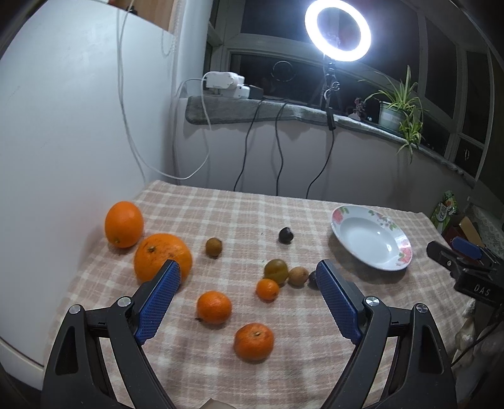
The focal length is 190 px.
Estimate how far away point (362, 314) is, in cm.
6.2
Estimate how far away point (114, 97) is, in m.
0.227
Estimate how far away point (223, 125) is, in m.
0.510
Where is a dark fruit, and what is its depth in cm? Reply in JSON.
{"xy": [286, 235], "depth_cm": 29.8}
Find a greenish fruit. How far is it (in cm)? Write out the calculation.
Pixel: (276, 269)
Opposite edges: (265, 265), (288, 277)
Apparent span = √((288 - 265)² + (277 - 265)²) = 26 px
Real span ≈ 3.2 cm
Depth = focal length × real span / apparent span = 190 × 3.2 / 26 = 23.4 cm
